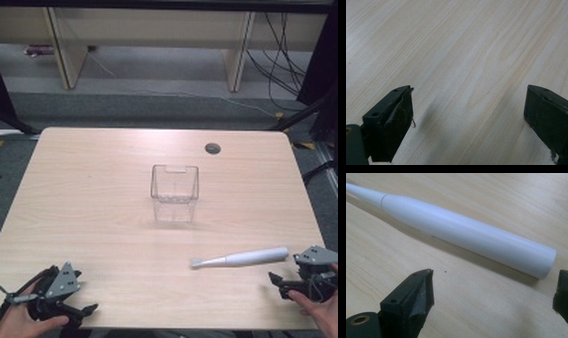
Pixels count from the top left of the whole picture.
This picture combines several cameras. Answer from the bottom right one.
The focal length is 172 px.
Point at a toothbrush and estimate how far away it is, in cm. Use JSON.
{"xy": [465, 233], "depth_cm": 14.0}
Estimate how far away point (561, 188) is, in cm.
20.4
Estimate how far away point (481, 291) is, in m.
0.139
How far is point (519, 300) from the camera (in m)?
0.139
